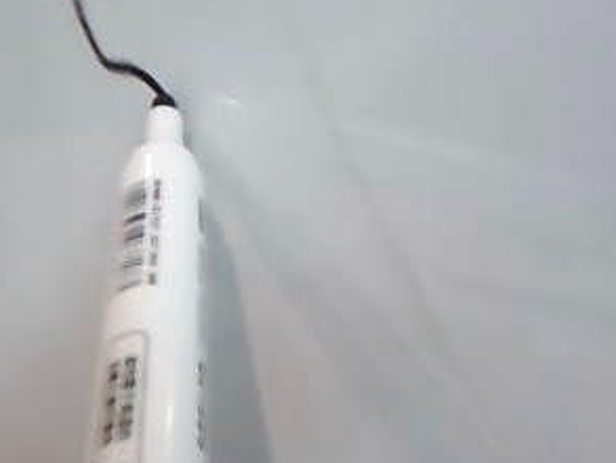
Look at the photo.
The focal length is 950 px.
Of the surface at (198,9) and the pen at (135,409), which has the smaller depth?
pen at (135,409)
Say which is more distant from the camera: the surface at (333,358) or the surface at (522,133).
surface at (333,358)
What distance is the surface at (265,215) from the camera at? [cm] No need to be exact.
18
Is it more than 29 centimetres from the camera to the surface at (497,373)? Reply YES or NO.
NO
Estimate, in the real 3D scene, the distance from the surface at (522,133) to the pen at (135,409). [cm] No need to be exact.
7
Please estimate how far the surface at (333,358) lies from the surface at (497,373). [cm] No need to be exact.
3
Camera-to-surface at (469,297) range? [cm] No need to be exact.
16
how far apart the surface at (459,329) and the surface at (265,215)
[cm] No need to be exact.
4
